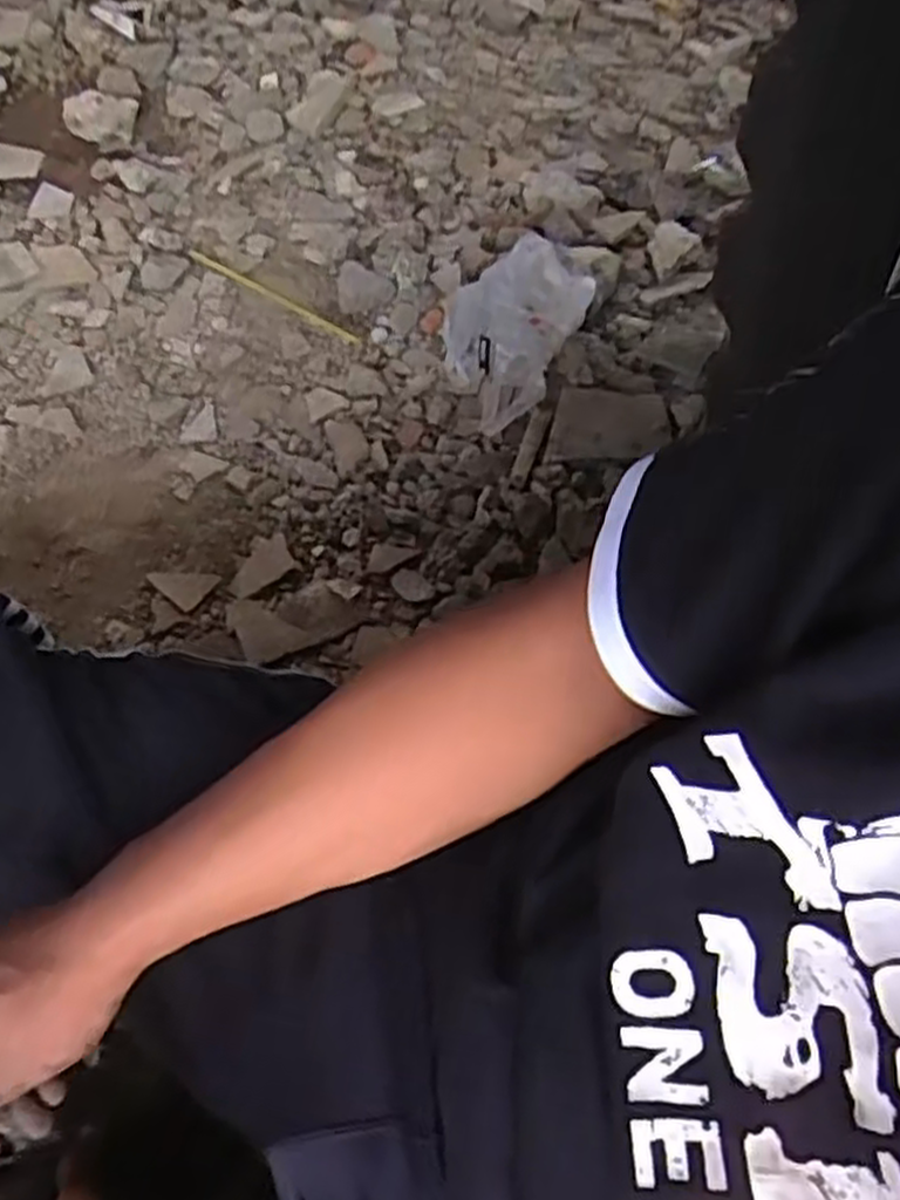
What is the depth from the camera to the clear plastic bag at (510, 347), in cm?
91.2
